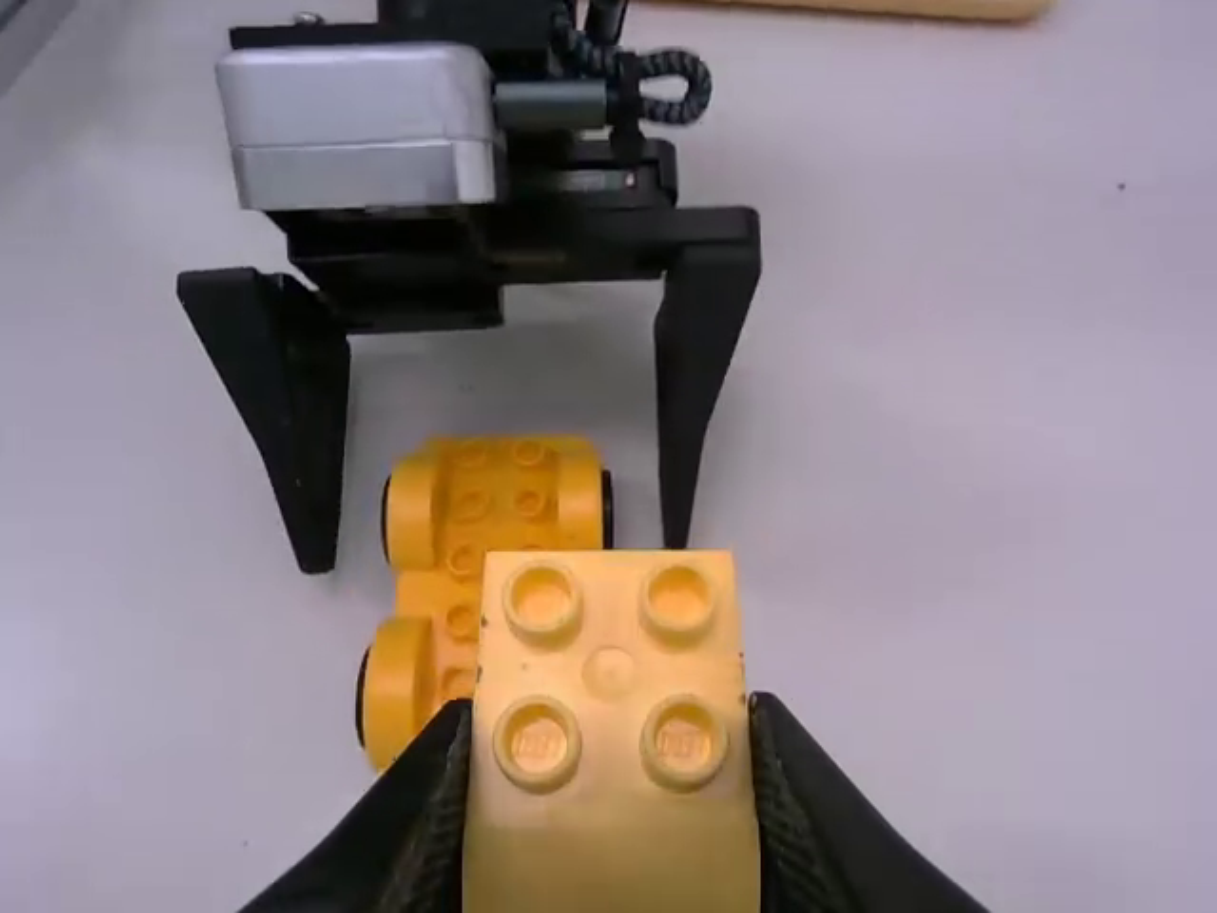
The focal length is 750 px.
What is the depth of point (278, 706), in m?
0.191
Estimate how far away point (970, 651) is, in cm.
20.1
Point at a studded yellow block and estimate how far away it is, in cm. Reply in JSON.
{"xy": [611, 775], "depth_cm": 8.2}
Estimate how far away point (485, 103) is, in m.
0.120
